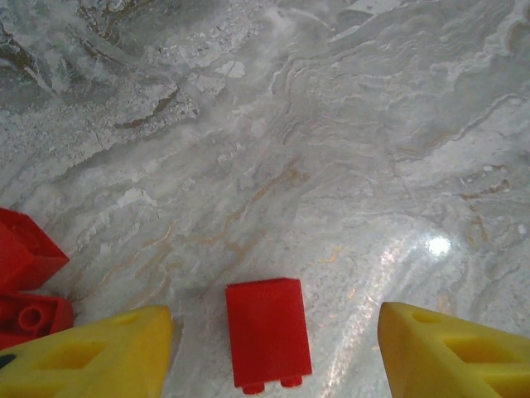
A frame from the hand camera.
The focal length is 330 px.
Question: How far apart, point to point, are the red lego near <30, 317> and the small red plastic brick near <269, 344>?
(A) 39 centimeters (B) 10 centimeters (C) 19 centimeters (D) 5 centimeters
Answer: B

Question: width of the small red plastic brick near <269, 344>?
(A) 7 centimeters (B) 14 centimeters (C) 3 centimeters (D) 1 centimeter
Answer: C

